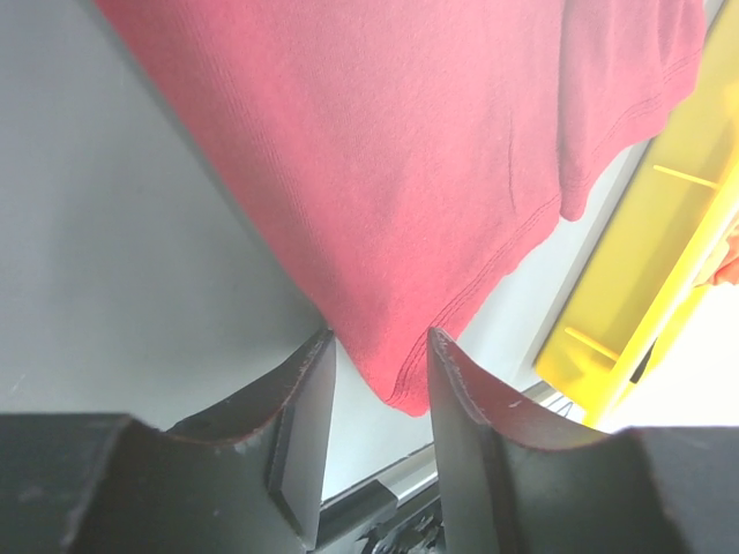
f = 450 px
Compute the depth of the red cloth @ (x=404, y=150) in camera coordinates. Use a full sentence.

The red cloth @ (x=404, y=150) has a depth from the camera of 12.9 cm.

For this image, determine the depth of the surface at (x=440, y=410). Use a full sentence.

Looking through the camera, the surface at (x=440, y=410) is about 9.8 cm away.

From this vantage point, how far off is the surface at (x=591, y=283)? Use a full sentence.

The range from the camera to the surface at (x=591, y=283) is 32.3 cm.

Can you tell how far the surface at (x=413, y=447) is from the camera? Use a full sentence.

Looking through the camera, the surface at (x=413, y=447) is about 26.2 cm away.

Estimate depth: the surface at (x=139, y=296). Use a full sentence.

The camera is separated from the surface at (x=139, y=296) by 9.7 cm.

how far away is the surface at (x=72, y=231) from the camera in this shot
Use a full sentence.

The camera sees the surface at (x=72, y=231) at a depth of 8.2 cm.

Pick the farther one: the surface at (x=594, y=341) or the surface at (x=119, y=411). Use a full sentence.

Looking at the surface at (x=594, y=341) and the surface at (x=119, y=411), the one further back is the surface at (x=594, y=341).

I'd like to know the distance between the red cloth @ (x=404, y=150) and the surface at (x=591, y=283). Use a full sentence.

In the real scene, the red cloth @ (x=404, y=150) and the surface at (x=591, y=283) are separated by 24.7 cm, point to point.

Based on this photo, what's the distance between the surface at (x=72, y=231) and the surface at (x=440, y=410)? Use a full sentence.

The Euclidean distance from the surface at (x=72, y=231) to the surface at (x=440, y=410) measures 8.1 cm.

